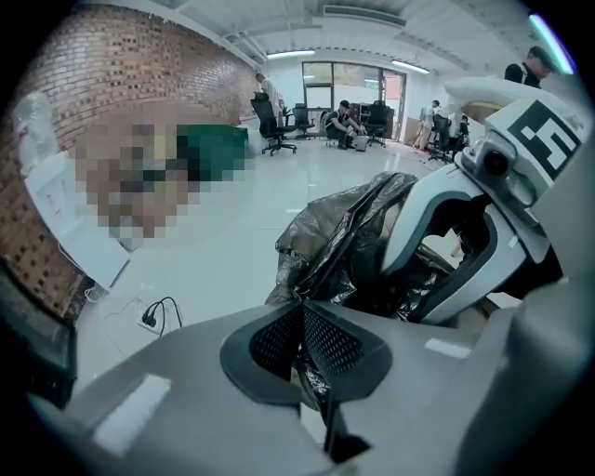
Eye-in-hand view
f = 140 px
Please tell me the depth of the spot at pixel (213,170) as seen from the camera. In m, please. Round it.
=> about 1.52 m
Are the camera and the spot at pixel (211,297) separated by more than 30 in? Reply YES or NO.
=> NO
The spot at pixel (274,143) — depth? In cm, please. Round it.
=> about 243 cm
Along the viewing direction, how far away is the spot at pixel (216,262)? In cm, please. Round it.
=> about 61 cm
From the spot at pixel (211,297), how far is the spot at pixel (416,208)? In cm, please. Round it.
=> about 65 cm
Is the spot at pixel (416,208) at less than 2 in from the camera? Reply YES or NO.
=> NO
